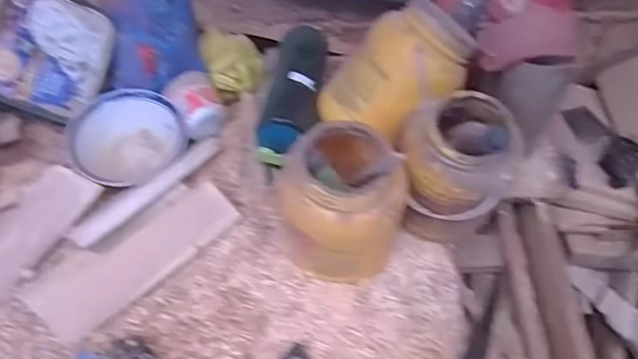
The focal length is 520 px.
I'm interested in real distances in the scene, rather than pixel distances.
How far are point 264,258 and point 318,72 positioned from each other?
335 mm

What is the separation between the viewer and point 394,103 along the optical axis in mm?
748

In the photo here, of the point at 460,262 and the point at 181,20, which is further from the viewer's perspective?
the point at 460,262

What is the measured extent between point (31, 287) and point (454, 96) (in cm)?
62.5

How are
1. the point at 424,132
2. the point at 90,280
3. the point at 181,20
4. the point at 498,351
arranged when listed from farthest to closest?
the point at 498,351
the point at 181,20
the point at 90,280
the point at 424,132

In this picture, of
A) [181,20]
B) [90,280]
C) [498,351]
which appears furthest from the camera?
[498,351]

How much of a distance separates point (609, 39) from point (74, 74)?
42.64 inches

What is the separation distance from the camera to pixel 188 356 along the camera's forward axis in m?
0.691

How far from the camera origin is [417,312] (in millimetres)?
745

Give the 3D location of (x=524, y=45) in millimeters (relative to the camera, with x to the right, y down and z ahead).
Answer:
(279, -182, 706)

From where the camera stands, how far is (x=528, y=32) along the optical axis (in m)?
0.713

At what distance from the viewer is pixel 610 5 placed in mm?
1103

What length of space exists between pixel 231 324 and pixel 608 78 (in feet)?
3.116

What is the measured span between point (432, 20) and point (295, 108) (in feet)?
0.812

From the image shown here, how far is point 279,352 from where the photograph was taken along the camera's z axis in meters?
0.687

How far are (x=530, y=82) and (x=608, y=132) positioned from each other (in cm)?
48.8

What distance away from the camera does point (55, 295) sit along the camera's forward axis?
74.2 centimetres

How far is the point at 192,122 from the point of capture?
0.805 meters

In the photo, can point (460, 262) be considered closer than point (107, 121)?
No

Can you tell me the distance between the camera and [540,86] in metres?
0.707

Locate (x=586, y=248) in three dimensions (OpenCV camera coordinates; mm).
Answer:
(545, 140, 1060)

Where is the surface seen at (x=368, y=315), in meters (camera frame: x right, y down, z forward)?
(0.070, 0.190, 0.728)

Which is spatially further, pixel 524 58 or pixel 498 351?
pixel 498 351
